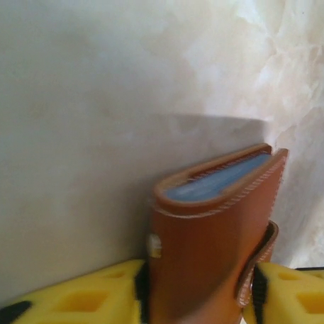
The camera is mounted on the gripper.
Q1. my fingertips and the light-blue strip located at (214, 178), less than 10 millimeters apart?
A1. No.

